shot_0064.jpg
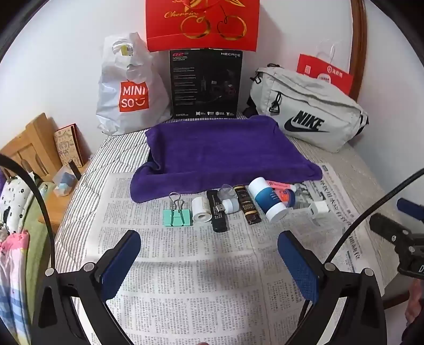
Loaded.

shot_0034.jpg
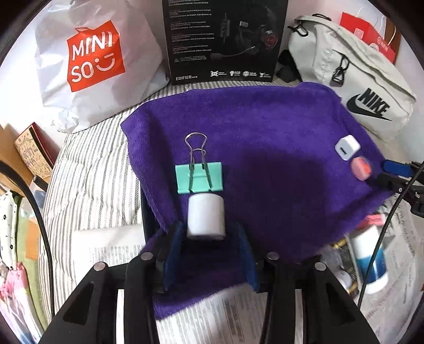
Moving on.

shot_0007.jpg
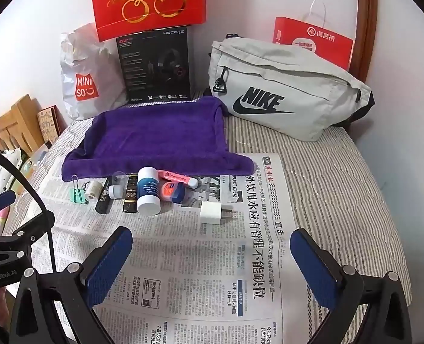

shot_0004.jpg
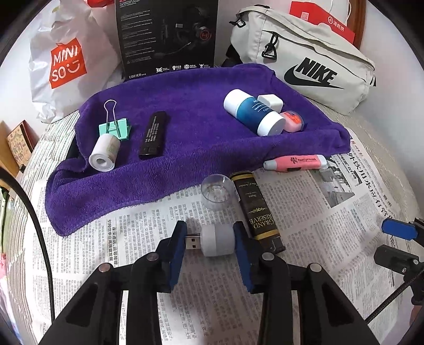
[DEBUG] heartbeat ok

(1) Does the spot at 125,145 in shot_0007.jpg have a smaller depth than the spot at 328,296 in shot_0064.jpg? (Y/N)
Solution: N
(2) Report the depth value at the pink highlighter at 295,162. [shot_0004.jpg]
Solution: 15.5 cm
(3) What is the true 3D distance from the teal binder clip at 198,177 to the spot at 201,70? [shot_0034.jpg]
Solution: 22.4 cm
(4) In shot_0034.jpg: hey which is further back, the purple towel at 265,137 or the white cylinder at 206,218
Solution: the purple towel
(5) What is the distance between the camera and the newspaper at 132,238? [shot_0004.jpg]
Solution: 11.9 cm
